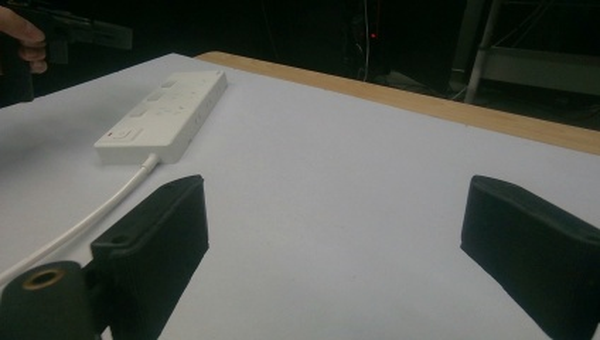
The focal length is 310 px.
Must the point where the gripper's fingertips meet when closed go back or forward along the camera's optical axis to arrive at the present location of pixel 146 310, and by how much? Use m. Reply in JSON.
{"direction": "back", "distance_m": 0.051}

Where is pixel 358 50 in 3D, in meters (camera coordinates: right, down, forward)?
(0.364, -0.732, 1.859)

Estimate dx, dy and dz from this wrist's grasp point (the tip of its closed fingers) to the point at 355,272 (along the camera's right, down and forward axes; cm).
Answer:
(2.9, 6.0, 9.3)

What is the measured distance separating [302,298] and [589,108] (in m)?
2.035

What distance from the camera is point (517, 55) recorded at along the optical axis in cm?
134.1

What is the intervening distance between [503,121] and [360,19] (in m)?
1.647

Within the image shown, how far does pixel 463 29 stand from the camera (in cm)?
165.5

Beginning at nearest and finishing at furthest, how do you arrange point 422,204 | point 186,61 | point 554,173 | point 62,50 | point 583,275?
point 583,275, point 422,204, point 554,173, point 62,50, point 186,61

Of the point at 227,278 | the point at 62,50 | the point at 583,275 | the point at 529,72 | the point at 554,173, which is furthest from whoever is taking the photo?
the point at 529,72

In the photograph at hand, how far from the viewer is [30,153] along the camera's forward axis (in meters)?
0.357

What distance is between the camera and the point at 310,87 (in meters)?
0.464

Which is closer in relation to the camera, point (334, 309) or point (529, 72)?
point (334, 309)

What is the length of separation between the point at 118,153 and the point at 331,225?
237 mm

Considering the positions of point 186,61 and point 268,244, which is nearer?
point 268,244

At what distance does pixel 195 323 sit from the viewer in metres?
0.183

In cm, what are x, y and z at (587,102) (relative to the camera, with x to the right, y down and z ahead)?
(145.9, -34.4, 153.9)

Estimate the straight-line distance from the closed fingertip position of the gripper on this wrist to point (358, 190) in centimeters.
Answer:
16.5

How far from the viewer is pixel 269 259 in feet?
0.714

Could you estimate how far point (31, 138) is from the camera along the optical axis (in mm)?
386

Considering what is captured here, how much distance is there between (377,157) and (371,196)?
0.059 metres

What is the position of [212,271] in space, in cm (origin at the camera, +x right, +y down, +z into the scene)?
(-5.9, 6.9, 21.2)

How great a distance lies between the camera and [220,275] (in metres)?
0.210

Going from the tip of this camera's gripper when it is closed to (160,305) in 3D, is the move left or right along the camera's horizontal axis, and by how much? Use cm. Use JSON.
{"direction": "left", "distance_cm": 3.9}

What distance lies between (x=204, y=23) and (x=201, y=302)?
1296 millimetres

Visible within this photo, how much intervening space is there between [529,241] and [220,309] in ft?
0.560

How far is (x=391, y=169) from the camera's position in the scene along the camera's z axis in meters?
0.293

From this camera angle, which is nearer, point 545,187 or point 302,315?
point 302,315
